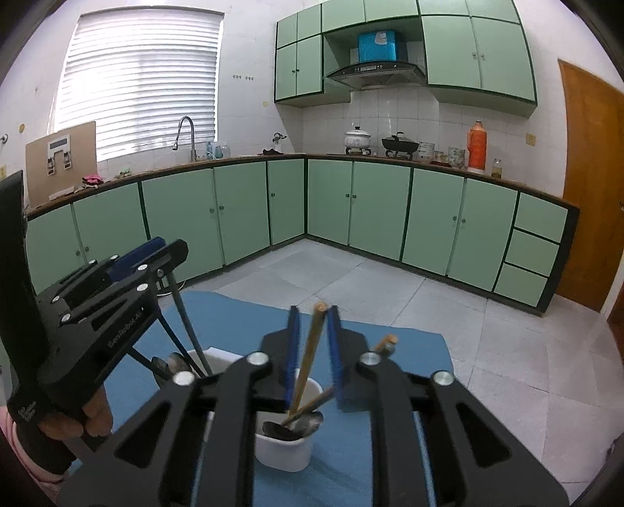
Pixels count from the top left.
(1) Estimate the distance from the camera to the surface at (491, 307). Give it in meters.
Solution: 1.21
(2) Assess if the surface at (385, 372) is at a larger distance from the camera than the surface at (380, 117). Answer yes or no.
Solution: No
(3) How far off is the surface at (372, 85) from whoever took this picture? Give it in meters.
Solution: 1.73
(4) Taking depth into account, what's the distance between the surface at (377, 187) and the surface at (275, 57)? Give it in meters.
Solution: 1.79
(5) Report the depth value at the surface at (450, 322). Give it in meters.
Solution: 1.14
